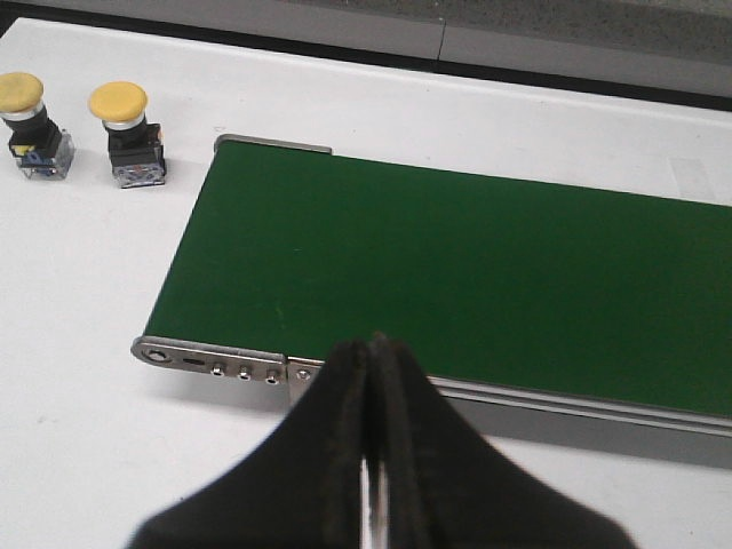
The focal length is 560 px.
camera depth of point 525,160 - 0.49 meters
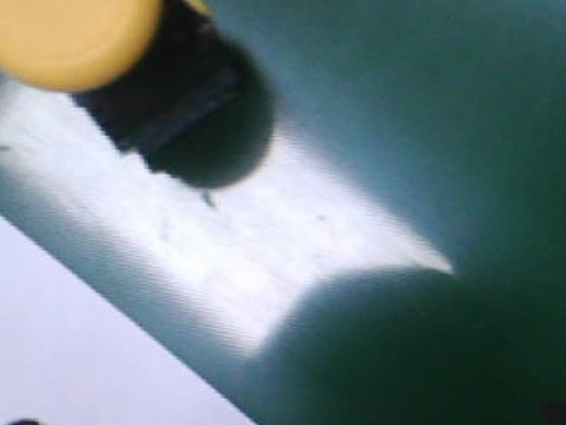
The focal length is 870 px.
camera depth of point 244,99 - 0.23 meters
